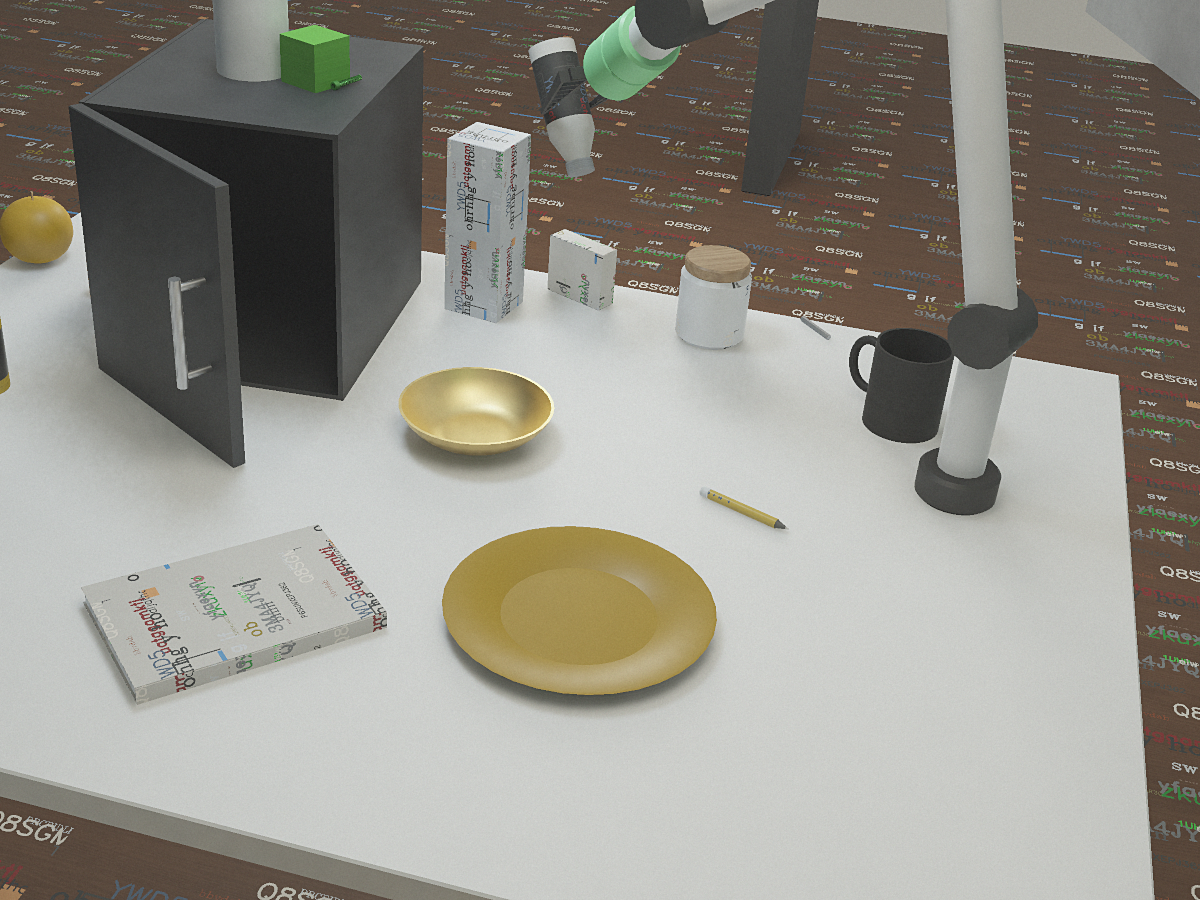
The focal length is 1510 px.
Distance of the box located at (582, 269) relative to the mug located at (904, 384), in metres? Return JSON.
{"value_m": 0.44}
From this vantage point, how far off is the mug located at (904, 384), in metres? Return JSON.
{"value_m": 1.57}
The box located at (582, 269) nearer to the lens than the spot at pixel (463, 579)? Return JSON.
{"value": false}
